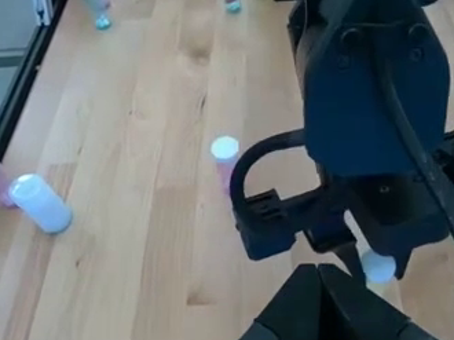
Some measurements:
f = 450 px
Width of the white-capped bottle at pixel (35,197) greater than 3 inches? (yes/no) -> No.
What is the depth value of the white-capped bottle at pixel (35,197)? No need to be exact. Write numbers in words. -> Sixteen inches.
